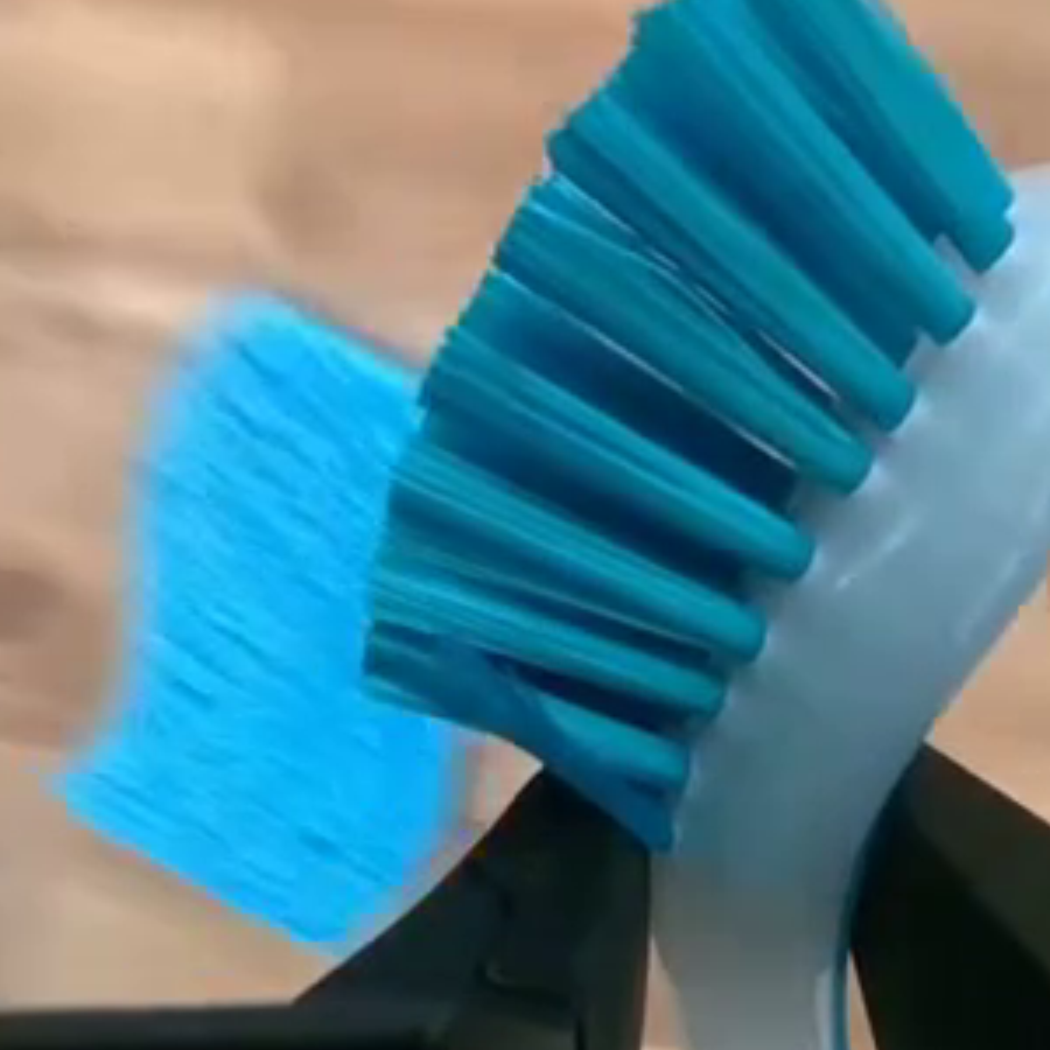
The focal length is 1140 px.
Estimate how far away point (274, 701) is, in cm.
20.7
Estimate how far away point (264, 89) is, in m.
0.198
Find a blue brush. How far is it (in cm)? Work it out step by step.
Pixel: (792, 372)
Endpoints: (422, 434), (996, 639)
Size in pixels = √((996 − 422)² + (639 − 434)²) = 610 px
Actual size ≈ 4.0 cm
Depth = focal length × actual size / size in pixels = 1140 × 4.0 / 610 = 7.5 cm
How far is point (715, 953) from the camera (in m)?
0.086
